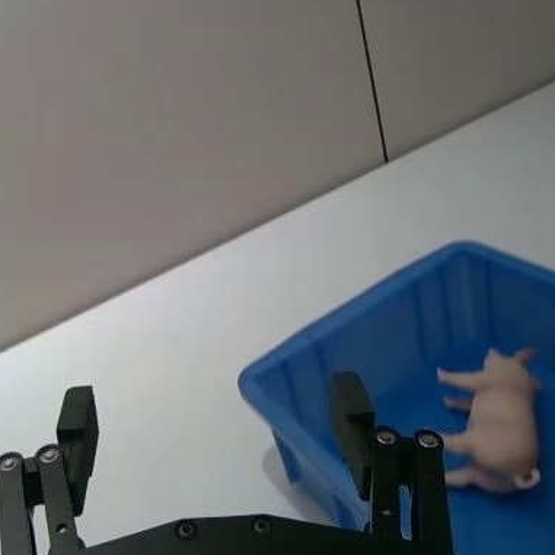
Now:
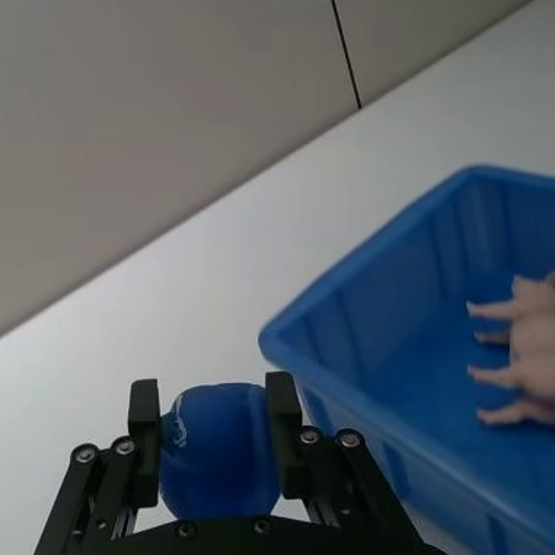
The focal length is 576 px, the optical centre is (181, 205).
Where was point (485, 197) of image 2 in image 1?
[471, 272]
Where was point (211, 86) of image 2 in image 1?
[242, 130]
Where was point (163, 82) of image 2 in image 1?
[197, 123]
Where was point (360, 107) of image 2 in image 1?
[386, 160]
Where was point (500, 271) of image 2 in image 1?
[481, 342]
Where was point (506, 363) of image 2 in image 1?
[463, 430]
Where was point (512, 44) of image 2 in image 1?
[543, 115]
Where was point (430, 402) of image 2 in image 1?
hidden
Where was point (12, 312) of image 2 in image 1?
[35, 319]
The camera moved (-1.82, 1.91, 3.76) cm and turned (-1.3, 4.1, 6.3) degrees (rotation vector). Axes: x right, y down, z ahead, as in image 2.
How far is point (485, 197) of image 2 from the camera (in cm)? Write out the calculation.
Same point in image 1: (471, 272)
Lens distortion: small
With the camera's turn undone = (471, 272) rotated by (1.3, -4.1, -6.3) degrees = (425, 228)
Parallax in x = 425 - 485 = -60 px
Pixels from centre = 425 - 181 = 244 px
Depth = (focal length × move right - pixels from centre × move ahead) / parallax = (576 × (-1.82) - 244 × 3.76) / (-60) = (-1048.32 - 917.44) / (-60) = -1965.76 / (-60) = 32.8 cm
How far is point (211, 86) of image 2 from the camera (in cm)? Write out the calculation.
Same point in image 1: (242, 130)
Lens distortion: small
With the camera's turn undone = (242, 130) rotated by (1.3, -4.1, -6.3) degrees = (191, 113)
Parallax in y = 113 - 86 = 27 px
Pixels from centre = 113 - 205 = -92 px
Depth = (focal length × move down - pixels from centre × move ahead) / parallax = (576 × 1.91 - (-92) × 3.76) / 27 = (1100.16 - (-345.92)) / 27 = 1446.08 / 27 = 53.6 cm
